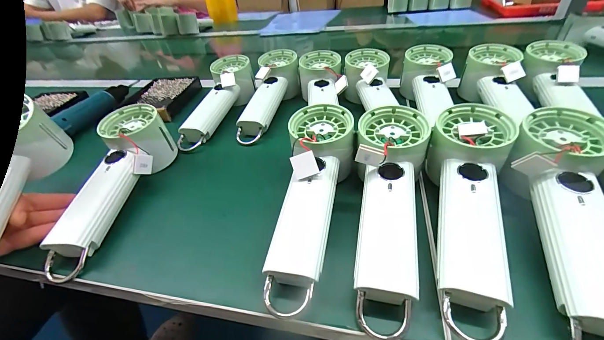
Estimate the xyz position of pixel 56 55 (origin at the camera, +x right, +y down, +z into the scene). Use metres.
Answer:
(-0.980, -0.458, 1.126)

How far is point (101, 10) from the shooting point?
59.99 inches

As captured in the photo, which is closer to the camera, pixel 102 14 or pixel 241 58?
pixel 241 58

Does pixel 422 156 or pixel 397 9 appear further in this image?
pixel 397 9

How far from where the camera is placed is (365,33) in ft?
2.86

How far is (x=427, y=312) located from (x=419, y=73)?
332 millimetres

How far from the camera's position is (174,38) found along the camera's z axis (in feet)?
3.22

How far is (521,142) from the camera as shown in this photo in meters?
0.24

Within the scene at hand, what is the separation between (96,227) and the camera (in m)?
0.28

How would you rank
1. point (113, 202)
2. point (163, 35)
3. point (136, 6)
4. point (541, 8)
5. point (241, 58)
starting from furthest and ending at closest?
point (136, 6), point (163, 35), point (541, 8), point (241, 58), point (113, 202)

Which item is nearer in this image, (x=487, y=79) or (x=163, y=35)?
(x=487, y=79)

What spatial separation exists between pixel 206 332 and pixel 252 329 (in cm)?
14.3

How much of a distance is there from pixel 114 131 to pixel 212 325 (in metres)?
0.78

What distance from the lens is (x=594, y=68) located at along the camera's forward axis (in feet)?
1.82

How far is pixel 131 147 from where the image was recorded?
298mm

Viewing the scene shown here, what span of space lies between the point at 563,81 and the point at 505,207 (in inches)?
8.44

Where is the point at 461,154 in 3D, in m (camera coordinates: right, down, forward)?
(0.135, -0.013, 0.238)

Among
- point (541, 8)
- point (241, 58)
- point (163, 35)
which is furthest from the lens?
point (163, 35)

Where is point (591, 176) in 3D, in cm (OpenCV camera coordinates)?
(21.1, 0.5, 20.6)

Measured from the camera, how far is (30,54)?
1.10m

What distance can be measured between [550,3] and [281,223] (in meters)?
0.99

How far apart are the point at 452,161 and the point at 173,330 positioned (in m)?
0.96

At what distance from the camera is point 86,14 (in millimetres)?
1508
